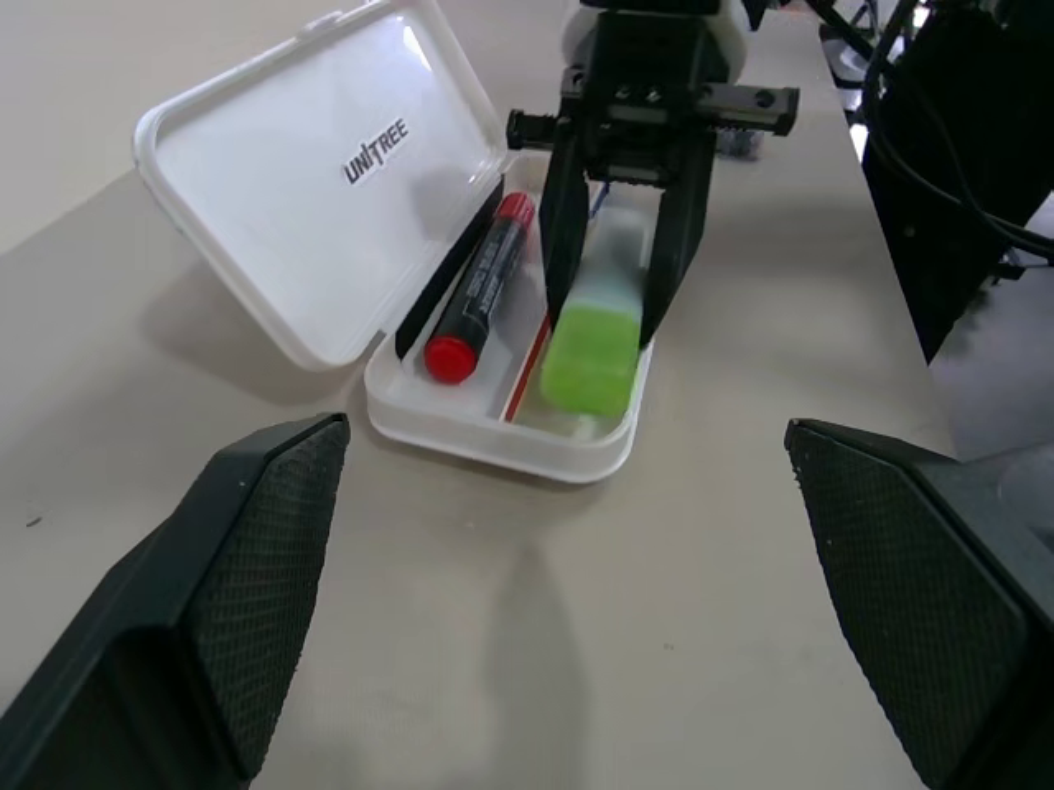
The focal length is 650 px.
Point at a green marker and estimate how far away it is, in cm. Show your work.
Location: (590, 336)
Edges: (563, 302), (641, 322)
Size in pixels = √((641 − 563)² + (322 − 302)²) = 81 px
True size ≈ 2.7 cm
Depth = focal length × true size / size in pixels = 650 × 2.7 / 81 = 21.7 cm
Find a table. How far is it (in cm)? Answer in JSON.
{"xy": [577, 626], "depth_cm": 17.3}
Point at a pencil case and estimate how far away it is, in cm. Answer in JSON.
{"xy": [330, 180], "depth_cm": 20.9}
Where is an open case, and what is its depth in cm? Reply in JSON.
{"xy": [493, 433], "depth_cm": 19.6}
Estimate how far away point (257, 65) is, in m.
0.189
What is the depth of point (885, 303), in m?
0.283
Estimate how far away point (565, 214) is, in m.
0.221
